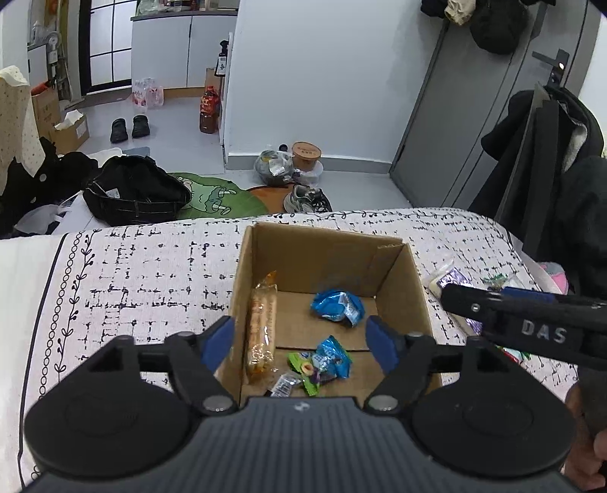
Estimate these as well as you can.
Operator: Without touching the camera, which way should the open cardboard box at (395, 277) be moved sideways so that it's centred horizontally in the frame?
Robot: left
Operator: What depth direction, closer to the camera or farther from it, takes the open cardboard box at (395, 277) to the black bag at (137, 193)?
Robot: farther
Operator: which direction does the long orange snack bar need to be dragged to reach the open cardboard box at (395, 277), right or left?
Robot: right
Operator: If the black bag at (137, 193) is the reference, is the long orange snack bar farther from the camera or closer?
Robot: closer
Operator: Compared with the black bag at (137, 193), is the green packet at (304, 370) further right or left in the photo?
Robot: right
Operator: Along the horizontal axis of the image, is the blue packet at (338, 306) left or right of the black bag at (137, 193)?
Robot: right
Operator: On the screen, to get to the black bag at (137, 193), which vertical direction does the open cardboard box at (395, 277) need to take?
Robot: up
